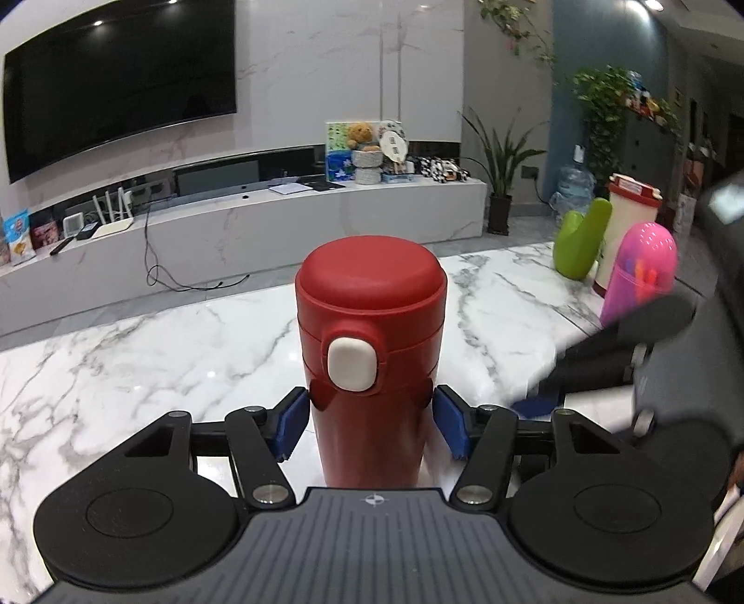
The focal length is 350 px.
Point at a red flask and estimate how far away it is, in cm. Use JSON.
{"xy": [369, 353], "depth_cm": 10.5}
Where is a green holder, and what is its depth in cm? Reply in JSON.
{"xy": [581, 239], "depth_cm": 44.5}
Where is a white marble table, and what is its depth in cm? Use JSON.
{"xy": [139, 372], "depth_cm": 31.9}
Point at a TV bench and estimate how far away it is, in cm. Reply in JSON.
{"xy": [260, 218], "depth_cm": 132.3}
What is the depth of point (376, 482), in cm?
13.9
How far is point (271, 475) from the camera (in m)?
0.068
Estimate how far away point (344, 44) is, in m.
1.264
